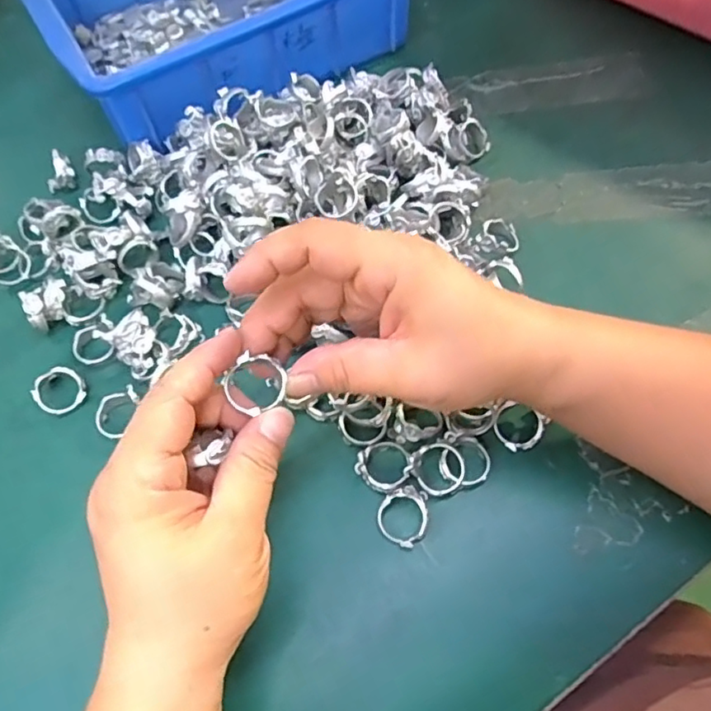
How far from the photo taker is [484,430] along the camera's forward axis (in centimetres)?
30.9

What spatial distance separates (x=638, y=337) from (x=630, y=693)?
6.61 inches

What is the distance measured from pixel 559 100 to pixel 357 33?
0.491ft

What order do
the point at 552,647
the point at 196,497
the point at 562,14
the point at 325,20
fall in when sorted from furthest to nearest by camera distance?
the point at 562,14, the point at 325,20, the point at 552,647, the point at 196,497

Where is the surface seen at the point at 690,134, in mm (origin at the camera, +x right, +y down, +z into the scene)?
(229, -151, 402)

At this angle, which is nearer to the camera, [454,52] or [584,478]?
[584,478]

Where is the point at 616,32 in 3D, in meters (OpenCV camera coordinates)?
(0.192, -0.238, 0.435)

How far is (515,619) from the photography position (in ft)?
0.895

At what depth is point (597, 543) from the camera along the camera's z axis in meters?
0.286

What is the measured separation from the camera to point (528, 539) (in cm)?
28.9

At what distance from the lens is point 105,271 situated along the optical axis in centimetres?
36.2

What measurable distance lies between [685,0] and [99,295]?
17.28 inches

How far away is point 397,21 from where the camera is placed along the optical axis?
0.423 meters

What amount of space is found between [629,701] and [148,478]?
23.9cm

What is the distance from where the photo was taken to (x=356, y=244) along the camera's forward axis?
21.9 cm

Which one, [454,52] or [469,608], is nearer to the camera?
[469,608]

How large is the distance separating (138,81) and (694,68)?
379mm

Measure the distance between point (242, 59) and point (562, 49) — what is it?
0.786ft

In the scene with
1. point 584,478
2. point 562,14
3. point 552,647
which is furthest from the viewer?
point 562,14

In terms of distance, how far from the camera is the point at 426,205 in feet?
1.156

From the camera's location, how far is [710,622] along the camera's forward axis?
36.8 cm

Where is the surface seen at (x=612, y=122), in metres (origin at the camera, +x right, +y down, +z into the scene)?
(0.177, -0.160, 0.406)
